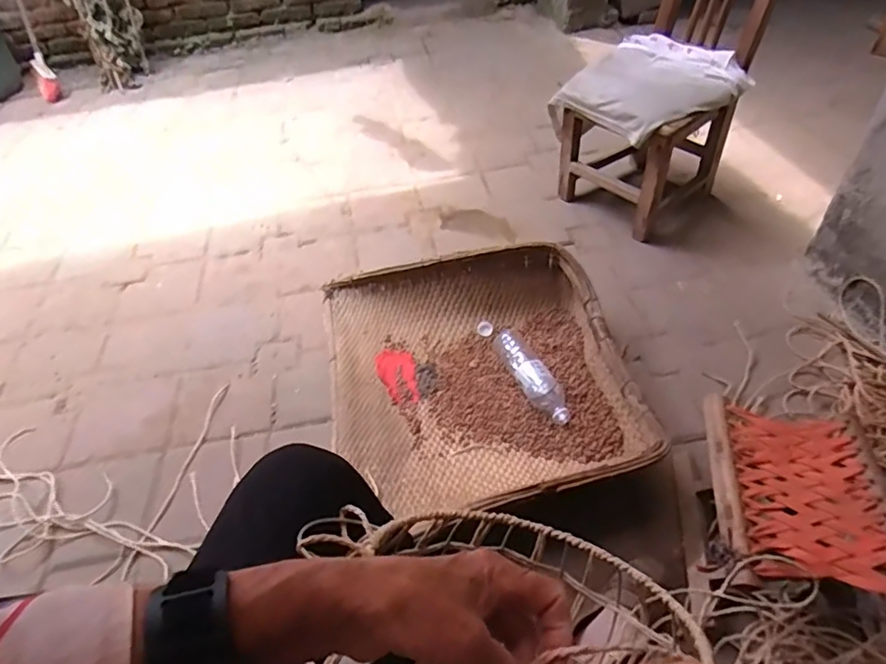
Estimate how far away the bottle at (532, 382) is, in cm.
110.3
